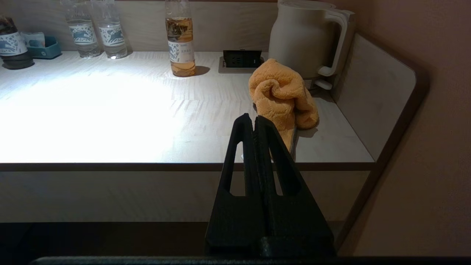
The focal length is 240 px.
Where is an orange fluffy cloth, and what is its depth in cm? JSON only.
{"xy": [283, 100], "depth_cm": 41.2}
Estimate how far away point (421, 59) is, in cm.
32.3
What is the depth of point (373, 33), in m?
0.418
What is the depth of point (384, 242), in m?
0.413
